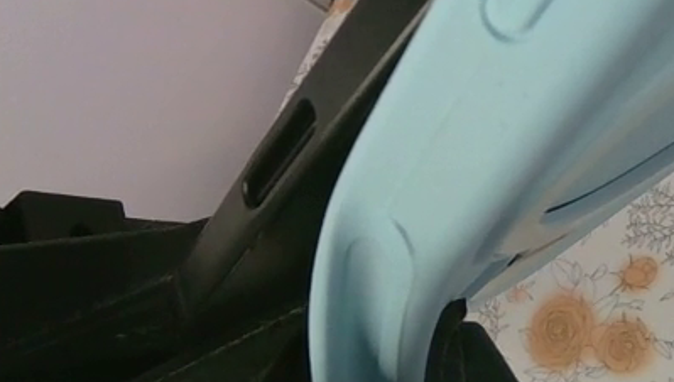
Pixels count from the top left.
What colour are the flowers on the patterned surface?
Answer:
The flowers are orange.
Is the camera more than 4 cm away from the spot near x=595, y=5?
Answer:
yes
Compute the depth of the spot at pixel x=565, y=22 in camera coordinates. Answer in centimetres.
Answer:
about 5.3 cm
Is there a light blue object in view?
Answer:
Yes, there is a light blue object in view.
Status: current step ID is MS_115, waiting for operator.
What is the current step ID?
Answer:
It is MS_115.
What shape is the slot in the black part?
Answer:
The slot is a long oval with rounded ends.
